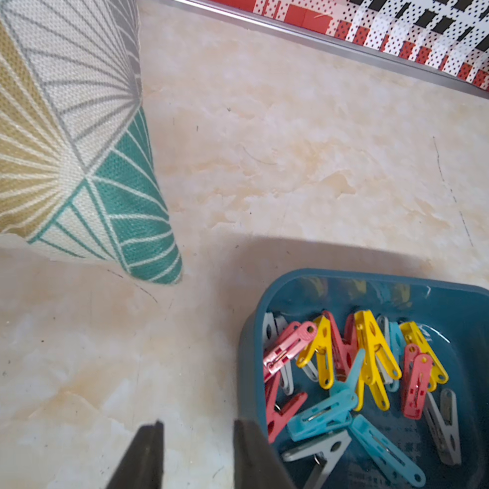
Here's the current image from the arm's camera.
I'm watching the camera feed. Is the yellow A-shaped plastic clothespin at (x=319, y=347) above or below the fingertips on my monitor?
Above.
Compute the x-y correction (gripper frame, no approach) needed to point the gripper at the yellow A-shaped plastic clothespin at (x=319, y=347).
100 mm to the right and 103 mm down.
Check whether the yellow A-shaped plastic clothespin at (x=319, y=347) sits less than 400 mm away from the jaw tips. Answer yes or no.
Yes.
